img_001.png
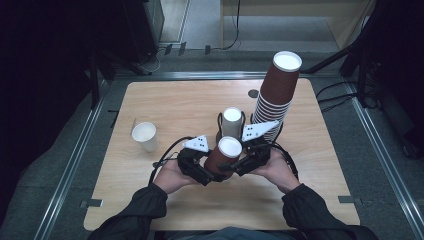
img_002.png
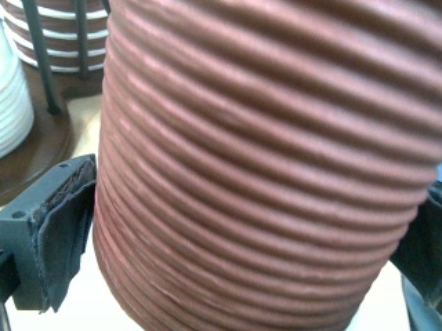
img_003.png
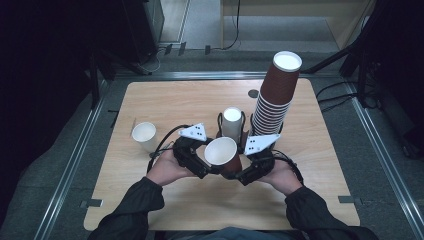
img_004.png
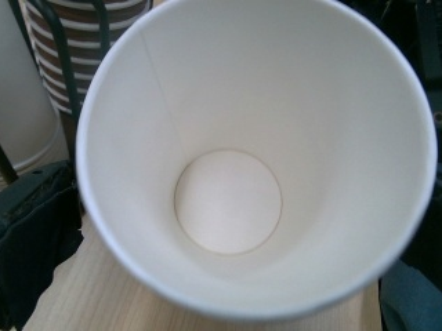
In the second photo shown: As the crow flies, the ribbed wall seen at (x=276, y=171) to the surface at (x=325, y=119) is 10 mm.
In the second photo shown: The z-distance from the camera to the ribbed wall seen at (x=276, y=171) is 46 mm.
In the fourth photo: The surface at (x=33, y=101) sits 157 mm from the camera.
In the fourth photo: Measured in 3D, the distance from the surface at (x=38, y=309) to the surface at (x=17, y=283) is 150 mm.
